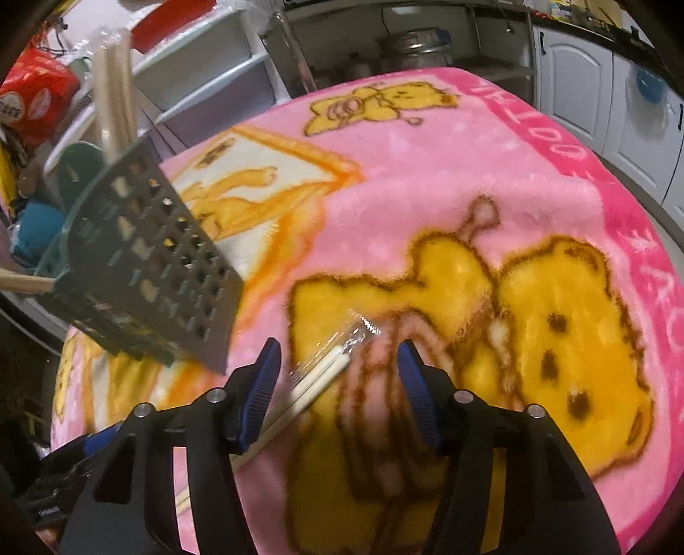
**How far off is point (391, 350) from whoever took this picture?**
4.8in

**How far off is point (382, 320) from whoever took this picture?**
5.2in

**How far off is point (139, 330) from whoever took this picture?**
4.7in

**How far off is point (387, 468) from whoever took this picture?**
3.6in

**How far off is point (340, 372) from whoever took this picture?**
4.9in

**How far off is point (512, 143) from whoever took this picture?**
7.1in

